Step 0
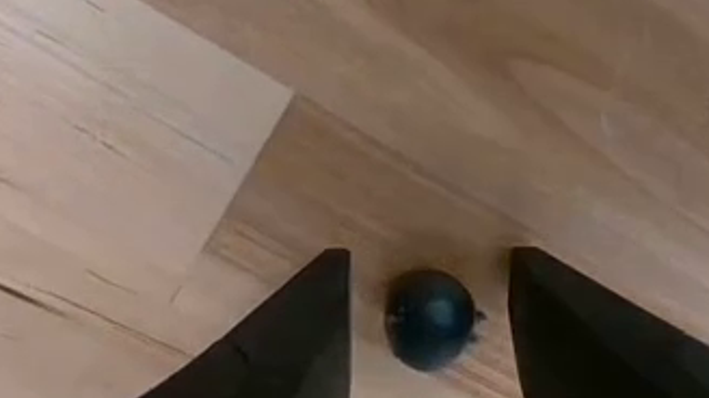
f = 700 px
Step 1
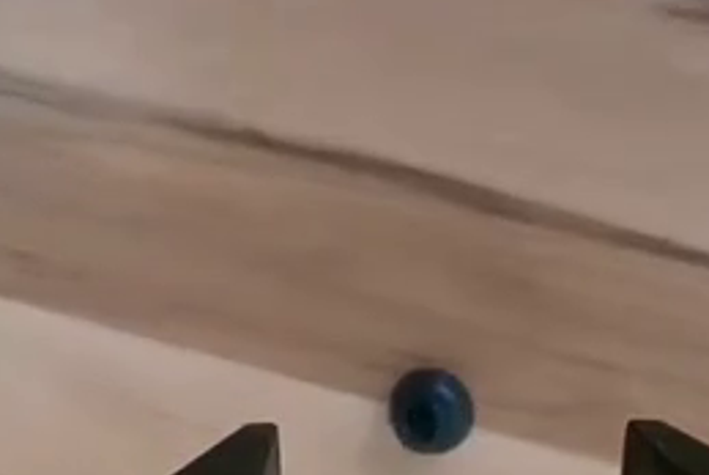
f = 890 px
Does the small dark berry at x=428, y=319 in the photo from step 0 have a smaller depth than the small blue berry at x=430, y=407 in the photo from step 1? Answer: Yes.
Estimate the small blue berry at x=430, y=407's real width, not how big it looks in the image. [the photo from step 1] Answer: 1.6cm.
